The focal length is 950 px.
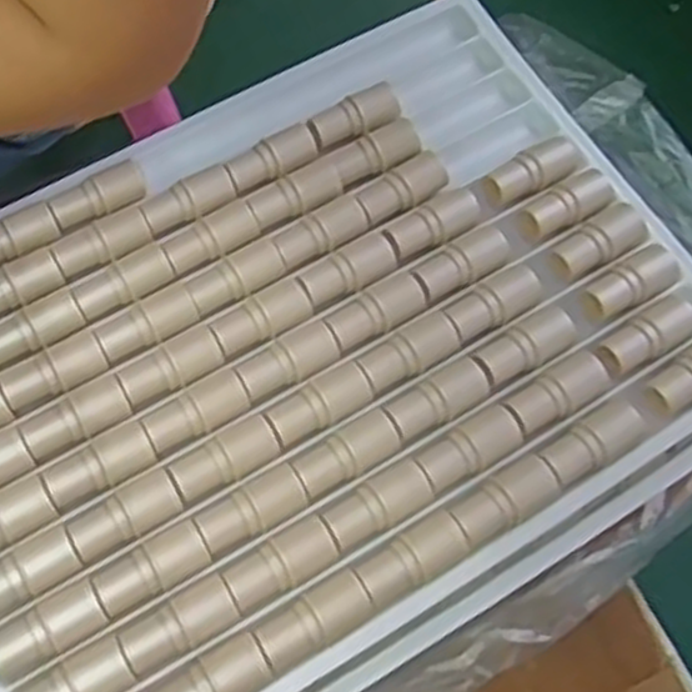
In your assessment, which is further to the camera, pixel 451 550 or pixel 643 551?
pixel 643 551

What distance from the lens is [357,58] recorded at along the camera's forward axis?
615 millimetres

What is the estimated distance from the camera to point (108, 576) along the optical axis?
48.0 cm

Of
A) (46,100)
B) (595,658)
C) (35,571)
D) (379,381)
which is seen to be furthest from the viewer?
(595,658)

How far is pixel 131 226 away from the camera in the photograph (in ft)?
1.80

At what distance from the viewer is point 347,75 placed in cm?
61.2

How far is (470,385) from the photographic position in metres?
0.53

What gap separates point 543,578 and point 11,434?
30.1 cm

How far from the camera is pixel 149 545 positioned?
0.49m

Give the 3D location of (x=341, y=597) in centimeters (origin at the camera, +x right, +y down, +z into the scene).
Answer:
(-0.3, 12.1, 48.8)

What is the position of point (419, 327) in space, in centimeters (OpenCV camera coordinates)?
(4.0, -1.1, 53.4)

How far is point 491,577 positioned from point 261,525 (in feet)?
0.42

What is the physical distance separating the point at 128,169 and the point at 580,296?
0.905ft

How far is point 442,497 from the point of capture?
0.51 meters

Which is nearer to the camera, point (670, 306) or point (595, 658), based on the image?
point (670, 306)

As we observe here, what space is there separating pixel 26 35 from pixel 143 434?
0.734 ft

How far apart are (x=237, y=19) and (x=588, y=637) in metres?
1.05

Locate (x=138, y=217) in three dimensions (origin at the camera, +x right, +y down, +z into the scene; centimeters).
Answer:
(-12.3, -7.5, 55.0)

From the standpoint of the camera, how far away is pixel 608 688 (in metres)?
0.70

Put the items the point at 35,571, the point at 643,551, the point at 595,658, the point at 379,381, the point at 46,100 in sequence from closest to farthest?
the point at 46,100, the point at 35,571, the point at 379,381, the point at 643,551, the point at 595,658

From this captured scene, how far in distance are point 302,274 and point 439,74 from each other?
0.18m

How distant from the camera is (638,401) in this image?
0.53 meters

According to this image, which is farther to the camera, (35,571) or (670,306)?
(670,306)
